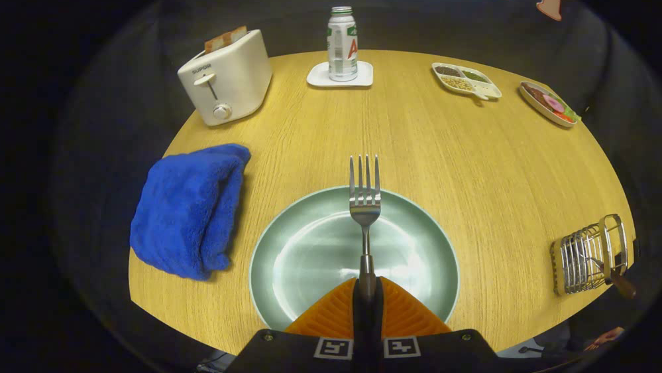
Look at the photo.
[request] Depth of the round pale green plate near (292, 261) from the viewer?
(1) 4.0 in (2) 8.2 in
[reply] 2
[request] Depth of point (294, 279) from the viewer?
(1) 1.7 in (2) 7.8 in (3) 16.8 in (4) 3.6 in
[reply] 2
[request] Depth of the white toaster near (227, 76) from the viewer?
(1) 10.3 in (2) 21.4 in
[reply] 1
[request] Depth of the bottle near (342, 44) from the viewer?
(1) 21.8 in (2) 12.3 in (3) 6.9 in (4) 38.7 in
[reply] 2
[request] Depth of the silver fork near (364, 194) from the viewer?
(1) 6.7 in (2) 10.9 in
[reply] 1
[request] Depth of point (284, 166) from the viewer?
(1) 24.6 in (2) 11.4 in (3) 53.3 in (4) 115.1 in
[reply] 2
